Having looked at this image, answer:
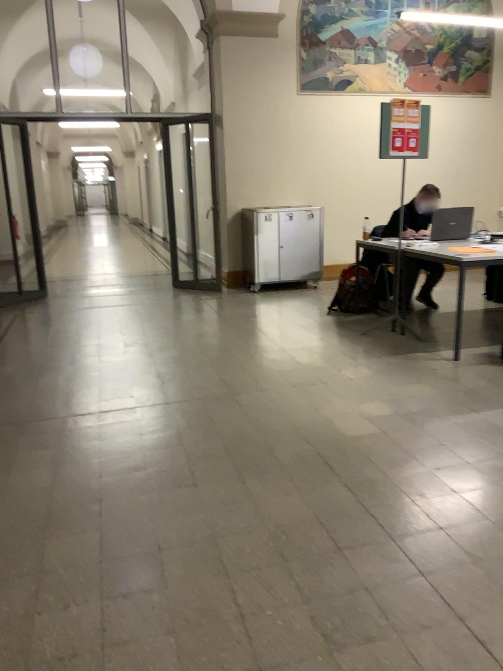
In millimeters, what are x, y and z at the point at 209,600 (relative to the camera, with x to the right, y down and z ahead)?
(-125, 832, 1708)

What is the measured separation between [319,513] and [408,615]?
57 centimetres

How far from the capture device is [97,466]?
2.57 metres

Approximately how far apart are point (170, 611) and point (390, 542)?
0.79m

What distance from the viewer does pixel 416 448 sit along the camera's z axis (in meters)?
2.65

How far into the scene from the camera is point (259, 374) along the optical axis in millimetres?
3754

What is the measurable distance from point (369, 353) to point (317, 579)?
2.51 meters

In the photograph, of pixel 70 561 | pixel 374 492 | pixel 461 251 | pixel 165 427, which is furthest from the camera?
pixel 461 251

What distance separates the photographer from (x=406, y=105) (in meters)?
4.30

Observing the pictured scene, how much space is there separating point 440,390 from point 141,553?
2154 millimetres

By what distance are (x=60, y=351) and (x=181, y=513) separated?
102 inches

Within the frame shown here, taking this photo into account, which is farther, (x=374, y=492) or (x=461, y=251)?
(x=461, y=251)

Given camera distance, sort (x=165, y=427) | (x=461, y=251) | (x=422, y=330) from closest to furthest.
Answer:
(x=165, y=427) → (x=461, y=251) → (x=422, y=330)

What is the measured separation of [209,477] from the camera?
8.02ft

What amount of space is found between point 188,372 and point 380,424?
144 centimetres

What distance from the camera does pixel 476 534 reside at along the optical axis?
78.2 inches

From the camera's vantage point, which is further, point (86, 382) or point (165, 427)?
point (86, 382)

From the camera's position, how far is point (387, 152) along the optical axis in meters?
4.26

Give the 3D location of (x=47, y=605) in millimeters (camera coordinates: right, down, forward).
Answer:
(-622, 848, 1708)

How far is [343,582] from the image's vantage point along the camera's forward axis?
177 cm

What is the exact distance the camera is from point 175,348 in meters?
4.38

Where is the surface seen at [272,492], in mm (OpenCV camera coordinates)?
(91, 678, 2301)

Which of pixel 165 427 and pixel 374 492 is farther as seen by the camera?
pixel 165 427
